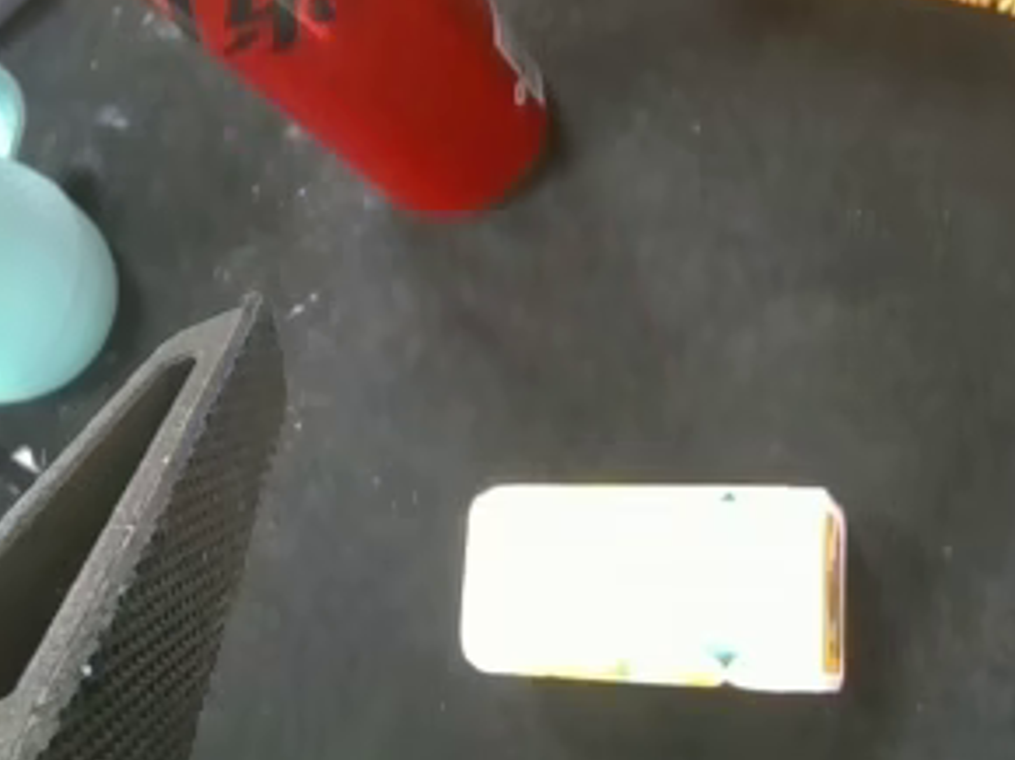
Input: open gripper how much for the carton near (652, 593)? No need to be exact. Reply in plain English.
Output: Width-wise, the carton near (652, 593) comes in at 41 millimetres.
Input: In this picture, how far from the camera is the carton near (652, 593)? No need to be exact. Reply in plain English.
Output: Seen from the camera, the carton near (652, 593) lies at a depth of 237 millimetres.
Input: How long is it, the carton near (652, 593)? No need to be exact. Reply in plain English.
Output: At its longest, the carton near (652, 593) measures roughly 83 millimetres.
